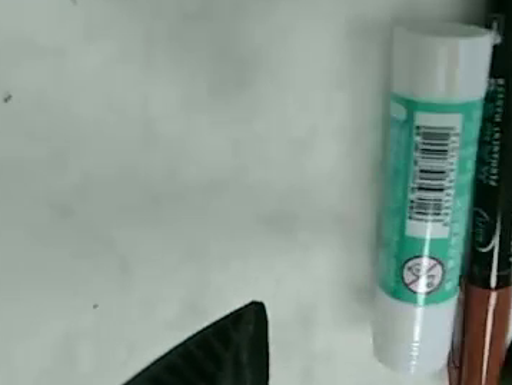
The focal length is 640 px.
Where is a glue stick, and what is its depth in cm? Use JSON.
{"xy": [425, 195], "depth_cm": 16.1}
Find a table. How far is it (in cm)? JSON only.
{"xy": [56, 123], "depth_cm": 16.6}
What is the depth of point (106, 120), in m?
0.165
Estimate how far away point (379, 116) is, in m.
0.166
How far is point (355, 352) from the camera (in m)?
0.195
